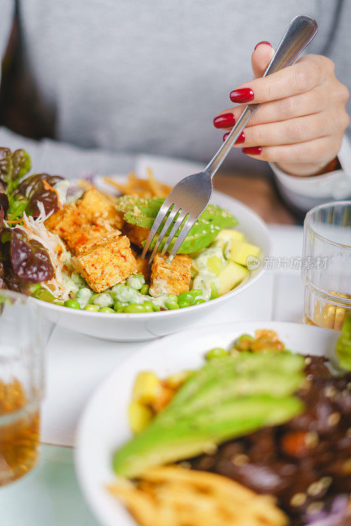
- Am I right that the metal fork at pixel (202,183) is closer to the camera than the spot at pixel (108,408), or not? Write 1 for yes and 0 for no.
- 0
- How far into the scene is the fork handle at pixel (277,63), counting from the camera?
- Approx. 46.9 centimetres.
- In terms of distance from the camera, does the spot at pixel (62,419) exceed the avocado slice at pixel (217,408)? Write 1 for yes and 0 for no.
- 1
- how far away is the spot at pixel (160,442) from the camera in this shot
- Approx. 30.6 centimetres.
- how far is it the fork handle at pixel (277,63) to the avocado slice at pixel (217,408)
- Approx. 25.5 centimetres.
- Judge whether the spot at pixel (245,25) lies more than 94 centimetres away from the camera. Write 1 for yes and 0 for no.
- 0
